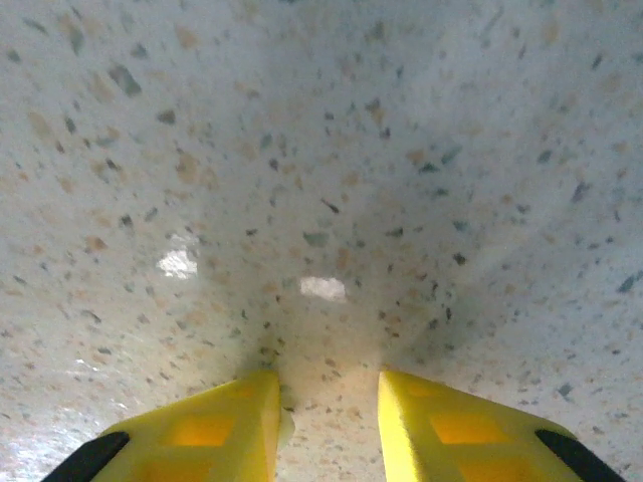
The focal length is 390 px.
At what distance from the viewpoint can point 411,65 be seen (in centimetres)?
5.8

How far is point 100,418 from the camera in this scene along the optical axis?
104 mm

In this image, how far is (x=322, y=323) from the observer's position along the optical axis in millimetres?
84

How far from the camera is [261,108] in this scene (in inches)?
2.43

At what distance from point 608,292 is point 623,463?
65mm

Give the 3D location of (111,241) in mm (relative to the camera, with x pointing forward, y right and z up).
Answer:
(75, -41, 1)

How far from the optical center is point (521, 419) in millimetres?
66

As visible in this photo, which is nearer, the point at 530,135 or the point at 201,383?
the point at 530,135

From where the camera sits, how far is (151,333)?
0.287 feet

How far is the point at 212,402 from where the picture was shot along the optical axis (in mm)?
74

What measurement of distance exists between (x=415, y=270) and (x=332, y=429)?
5.4 centimetres

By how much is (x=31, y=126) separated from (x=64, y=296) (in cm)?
3.6

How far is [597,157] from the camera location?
64mm

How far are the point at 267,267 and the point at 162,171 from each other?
26 mm

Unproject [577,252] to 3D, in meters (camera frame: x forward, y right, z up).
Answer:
(0.074, 0.048, -0.001)

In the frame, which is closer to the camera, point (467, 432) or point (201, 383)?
point (467, 432)

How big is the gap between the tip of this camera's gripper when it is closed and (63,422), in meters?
0.074

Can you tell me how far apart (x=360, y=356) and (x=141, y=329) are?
0.162 ft

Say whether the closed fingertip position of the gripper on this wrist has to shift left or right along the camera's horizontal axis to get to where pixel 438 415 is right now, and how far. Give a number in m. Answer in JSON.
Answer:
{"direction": "right", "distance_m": 0.019}

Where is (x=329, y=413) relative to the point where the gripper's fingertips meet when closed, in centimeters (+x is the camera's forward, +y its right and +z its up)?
(0.7, 0.0, -0.8)

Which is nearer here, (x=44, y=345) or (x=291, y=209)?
(x=291, y=209)

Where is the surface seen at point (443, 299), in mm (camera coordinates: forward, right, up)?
(80, 25, -11)

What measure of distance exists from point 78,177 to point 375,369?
0.072 metres

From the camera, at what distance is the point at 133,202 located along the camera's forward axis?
2.78 inches

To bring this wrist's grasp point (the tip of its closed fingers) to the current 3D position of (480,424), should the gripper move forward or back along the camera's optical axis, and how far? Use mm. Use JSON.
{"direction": "back", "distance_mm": 25}
